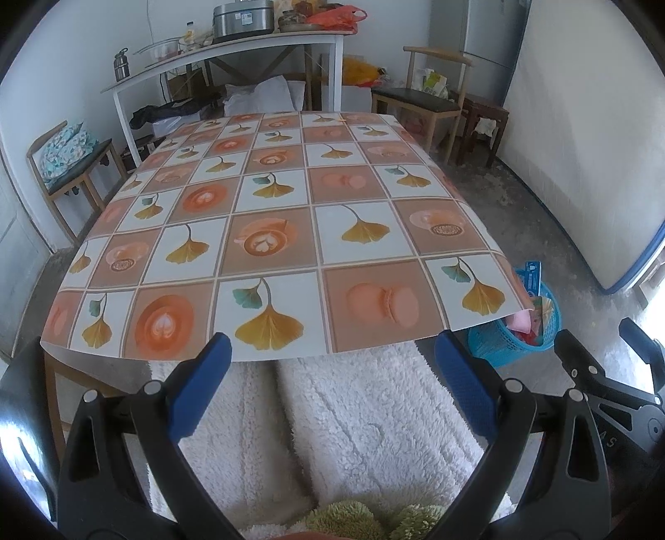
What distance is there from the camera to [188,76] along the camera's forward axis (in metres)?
1.162

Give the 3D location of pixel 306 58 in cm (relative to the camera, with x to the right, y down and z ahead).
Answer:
(-17.9, -139.5, 129.9)

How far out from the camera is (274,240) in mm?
248

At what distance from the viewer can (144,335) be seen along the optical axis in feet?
0.559

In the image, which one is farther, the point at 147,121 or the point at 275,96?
the point at 275,96

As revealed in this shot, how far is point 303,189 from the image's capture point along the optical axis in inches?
12.24

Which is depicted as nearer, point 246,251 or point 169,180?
point 246,251

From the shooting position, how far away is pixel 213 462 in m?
0.136

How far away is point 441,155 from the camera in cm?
138.8

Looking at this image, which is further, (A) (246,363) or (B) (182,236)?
(B) (182,236)

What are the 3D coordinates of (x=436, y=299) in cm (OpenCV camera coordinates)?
(8.7, 3.0, 20.2)

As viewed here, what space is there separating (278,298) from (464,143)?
153.0cm

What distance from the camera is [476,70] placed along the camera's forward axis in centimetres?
122.0

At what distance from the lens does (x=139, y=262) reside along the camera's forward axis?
0.740ft

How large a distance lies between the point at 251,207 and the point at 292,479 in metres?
0.291

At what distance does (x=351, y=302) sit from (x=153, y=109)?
1.431 m

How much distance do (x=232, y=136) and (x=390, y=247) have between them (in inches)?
17.13
